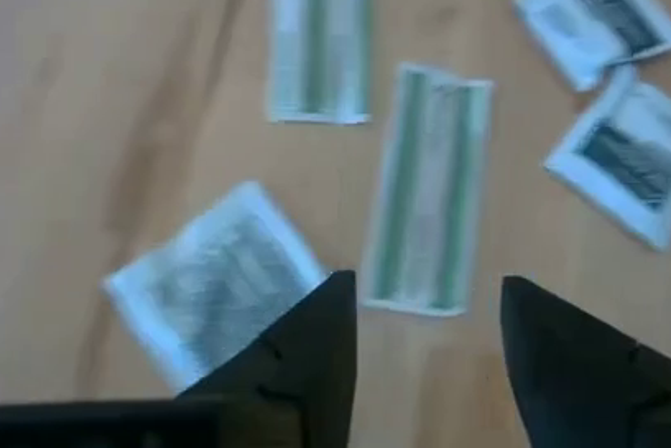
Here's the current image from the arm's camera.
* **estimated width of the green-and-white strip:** 3.6 cm
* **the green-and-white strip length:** 8.9 cm
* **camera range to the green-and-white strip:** 18.8 cm
